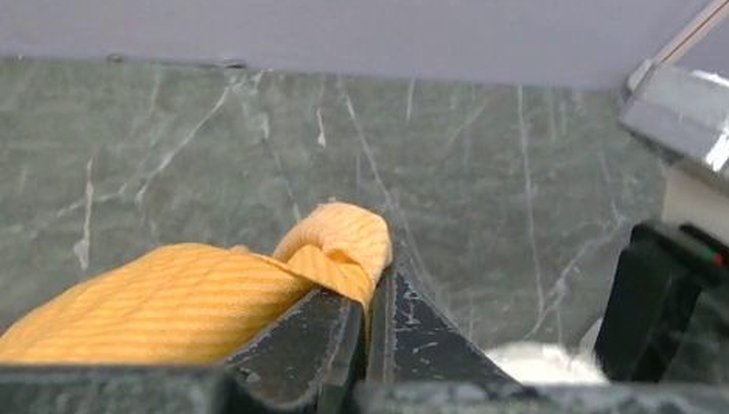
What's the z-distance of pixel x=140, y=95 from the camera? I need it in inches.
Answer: 26.2in
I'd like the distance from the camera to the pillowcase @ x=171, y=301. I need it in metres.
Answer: 0.115m
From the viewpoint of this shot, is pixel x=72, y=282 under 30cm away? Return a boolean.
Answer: false
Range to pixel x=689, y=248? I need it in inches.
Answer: 8.2in
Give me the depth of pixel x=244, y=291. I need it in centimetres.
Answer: 11.2cm
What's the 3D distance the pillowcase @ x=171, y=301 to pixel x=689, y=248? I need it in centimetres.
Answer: 16.4cm
